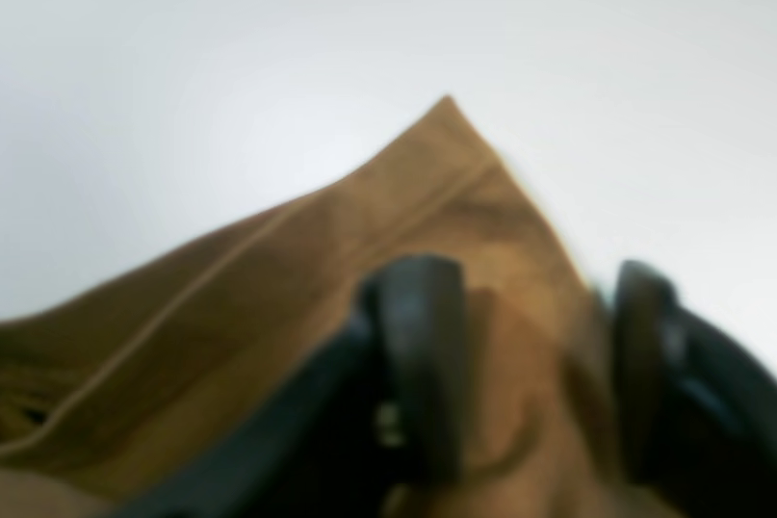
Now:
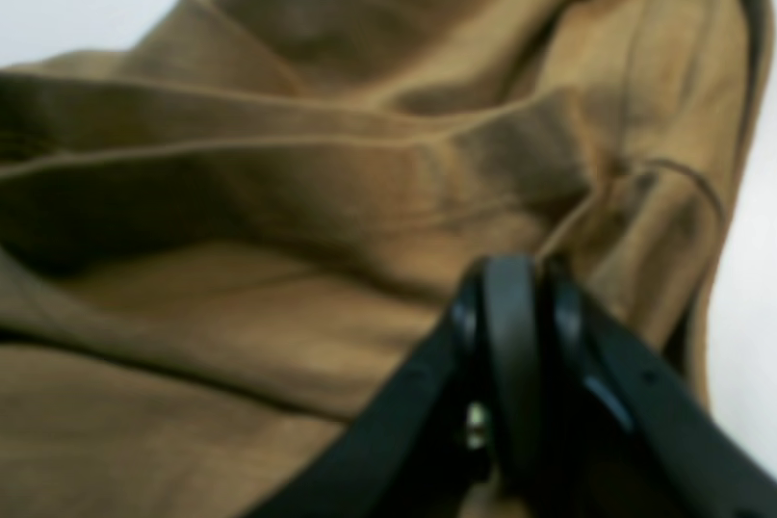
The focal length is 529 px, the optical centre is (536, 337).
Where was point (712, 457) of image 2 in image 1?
on the gripper
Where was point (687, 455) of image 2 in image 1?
on the gripper
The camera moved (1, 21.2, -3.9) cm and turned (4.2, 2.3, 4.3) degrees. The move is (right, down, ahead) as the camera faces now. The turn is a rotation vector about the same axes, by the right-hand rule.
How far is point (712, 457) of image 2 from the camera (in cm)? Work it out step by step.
Same point in image 1: it moves with the camera, so can't triangulate
Estimated depth ≈ 6.5 cm
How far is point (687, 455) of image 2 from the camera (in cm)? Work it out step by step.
Same point in image 1: it moves with the camera, so can't triangulate
Estimated depth ≈ 6.6 cm
